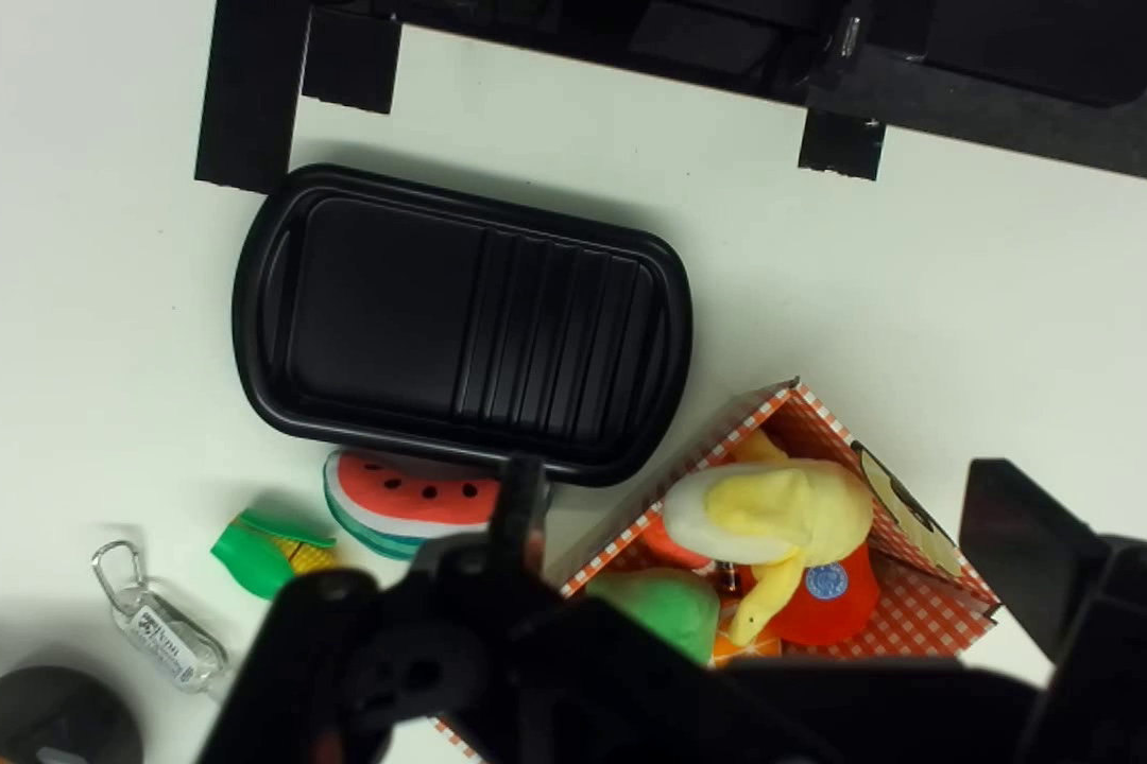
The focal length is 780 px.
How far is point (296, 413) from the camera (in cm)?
44.5
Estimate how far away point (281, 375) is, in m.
0.45
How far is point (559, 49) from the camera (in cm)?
45.0
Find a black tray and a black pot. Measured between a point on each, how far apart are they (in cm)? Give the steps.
Black tray: pixel (373, 307), depth: about 45.5 cm
Black pot: pixel (51, 706), depth: about 44.0 cm
Gap in the image plane: about 28.8 cm
Depth gap = 45.5 - 44.0 = 1.5 cm
Straight-line distance = sqrt(gap in the image plane^2 + depth gap^2) = sqrt(28.8^2 + 1.5^2) = 28.8 cm
